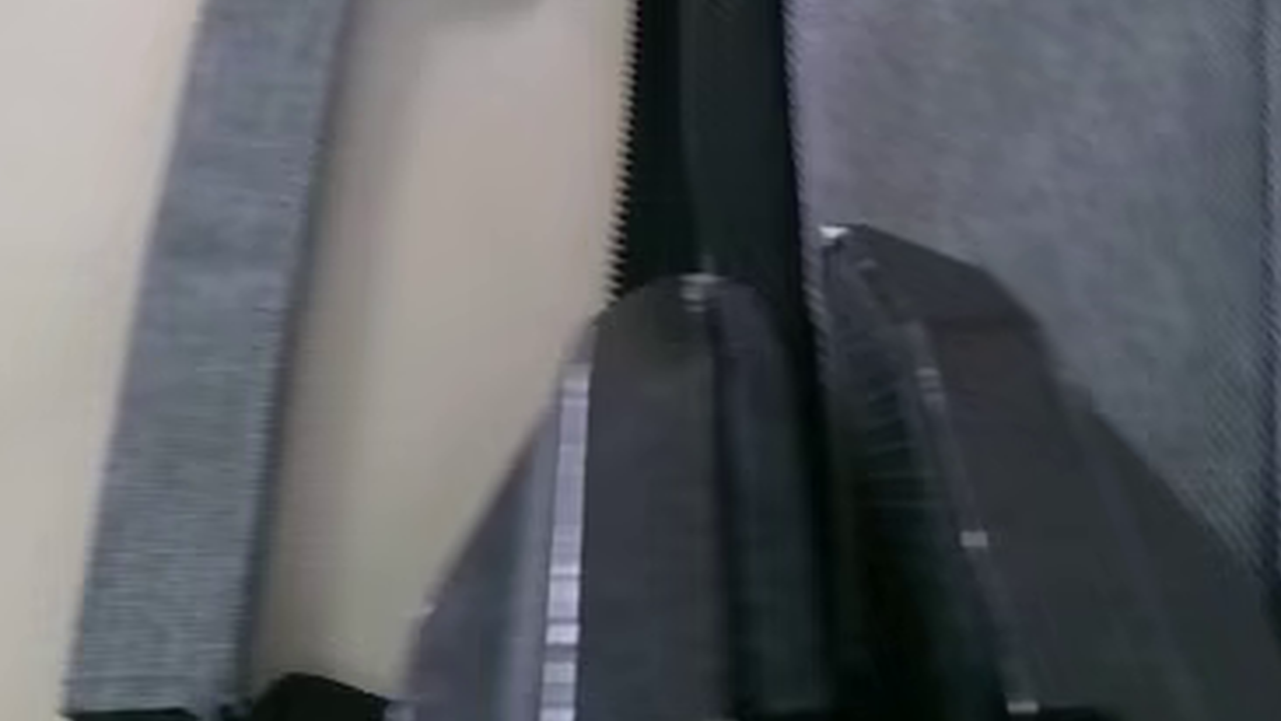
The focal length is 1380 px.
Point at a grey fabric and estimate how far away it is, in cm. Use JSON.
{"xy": [166, 617], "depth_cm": 10.5}
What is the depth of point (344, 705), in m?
0.103
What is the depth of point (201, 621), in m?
0.104
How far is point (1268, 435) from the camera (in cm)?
9.3
